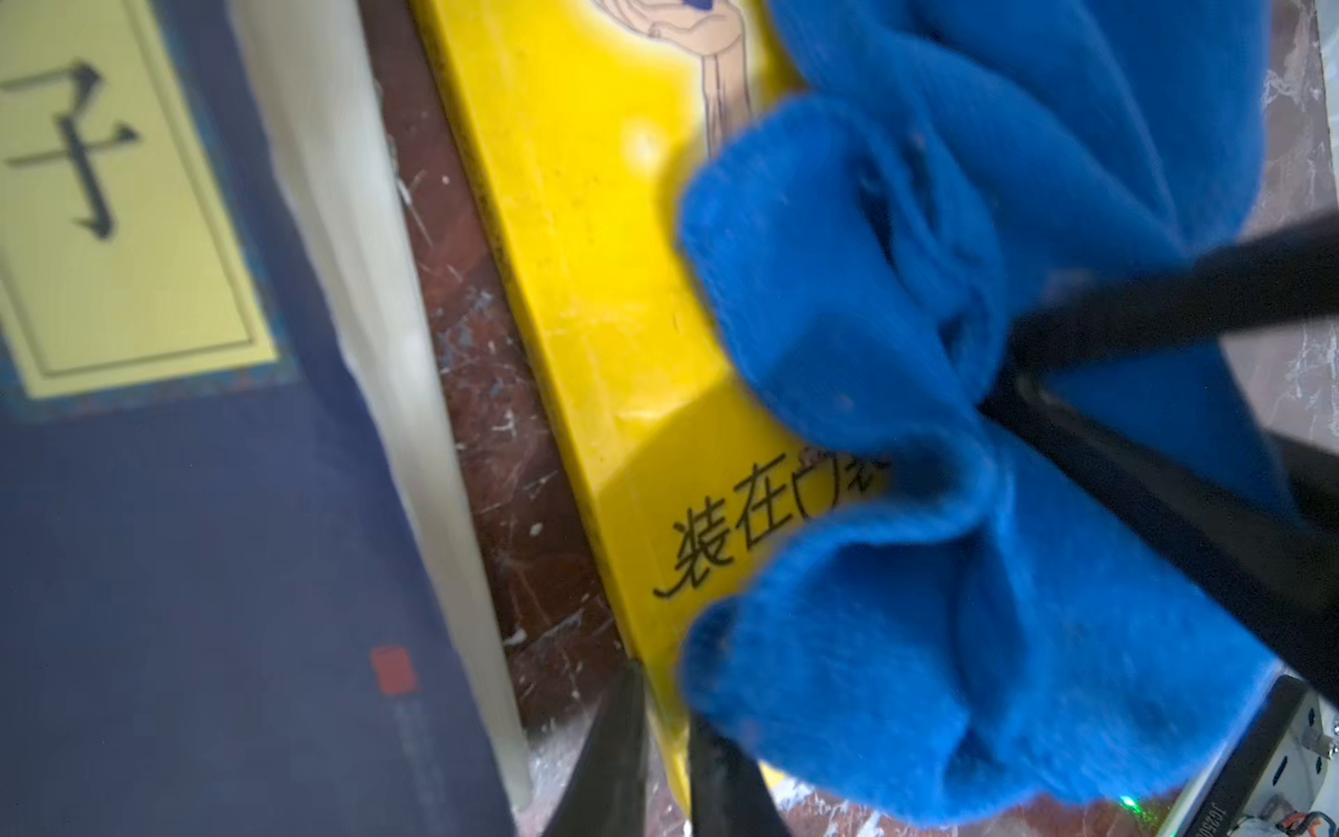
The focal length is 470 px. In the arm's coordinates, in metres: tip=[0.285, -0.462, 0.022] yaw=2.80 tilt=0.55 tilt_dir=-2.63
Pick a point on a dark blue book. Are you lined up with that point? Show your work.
Dark blue book: pixel (181, 580)
Spot straight below the gripper: (664, 676)
Gap right in the picture ≈ -0.075 m
Gap up in the picture ≈ 0.031 m
Picture right, in the arm's axes = (cos(yaw), sin(yaw)) = (cos(2.80), sin(2.80)) = (-0.942, 0.335)
Picture up, in the arm's axes = (-sin(yaw), cos(yaw)) = (-0.335, -0.942)
Move = gap right × picture right + gap up × picture up = -0.075 × (-0.942, 0.335) + 0.031 × (-0.335, -0.942) = (0.060, -0.054) m
Goal = tip + move = (0.285, -0.462) + (0.060, -0.054) = (0.345, -0.516) m
Length of the move = √(0.060² + (-0.054)²) = 0.081 m
Lined up (within 0.02 m)? 0.081 ≥ 0.02, so no
